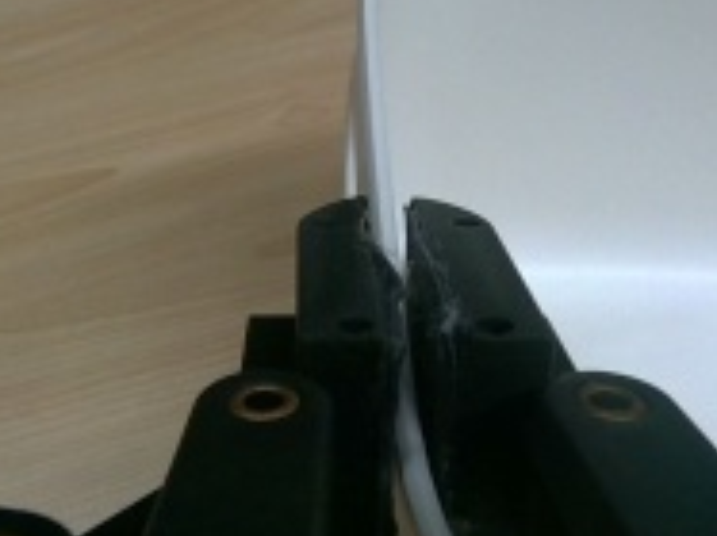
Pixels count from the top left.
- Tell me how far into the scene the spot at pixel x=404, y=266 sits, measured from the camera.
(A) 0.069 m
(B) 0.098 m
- B
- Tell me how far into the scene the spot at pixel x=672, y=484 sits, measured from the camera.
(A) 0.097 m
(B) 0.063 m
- B
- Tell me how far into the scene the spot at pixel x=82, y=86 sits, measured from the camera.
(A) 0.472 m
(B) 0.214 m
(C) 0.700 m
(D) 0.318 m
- D
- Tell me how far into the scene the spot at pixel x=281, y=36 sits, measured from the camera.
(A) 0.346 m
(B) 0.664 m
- A
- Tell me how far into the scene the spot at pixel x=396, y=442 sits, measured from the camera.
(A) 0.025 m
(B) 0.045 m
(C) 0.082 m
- C
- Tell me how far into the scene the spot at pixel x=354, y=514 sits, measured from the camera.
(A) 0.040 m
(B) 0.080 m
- B
